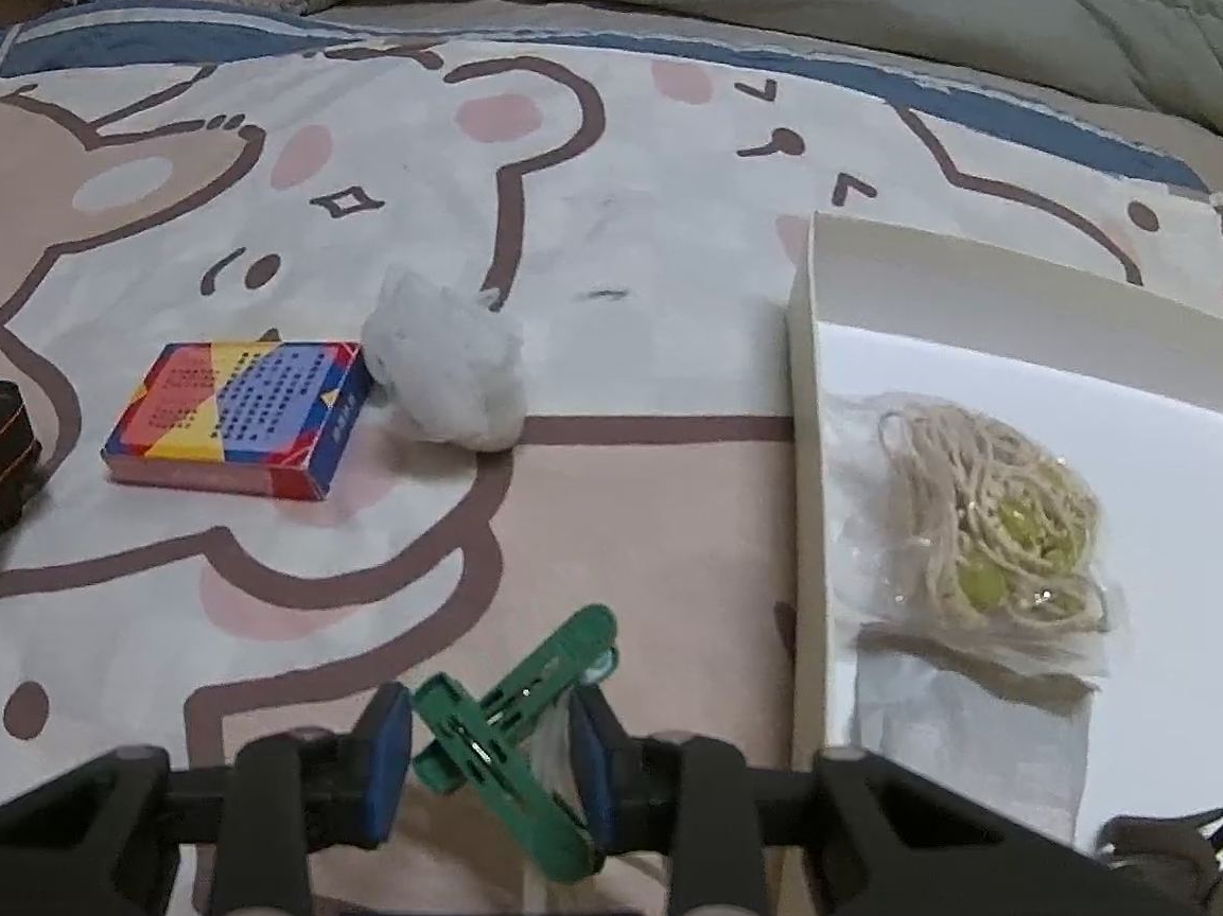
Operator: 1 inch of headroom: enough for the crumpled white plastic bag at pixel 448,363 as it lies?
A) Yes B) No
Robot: B) No
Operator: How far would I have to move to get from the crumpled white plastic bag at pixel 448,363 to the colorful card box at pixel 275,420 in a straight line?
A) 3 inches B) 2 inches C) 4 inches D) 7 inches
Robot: A) 3 inches
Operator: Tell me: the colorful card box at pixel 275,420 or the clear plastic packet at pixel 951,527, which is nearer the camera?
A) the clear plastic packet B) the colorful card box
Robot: A) the clear plastic packet
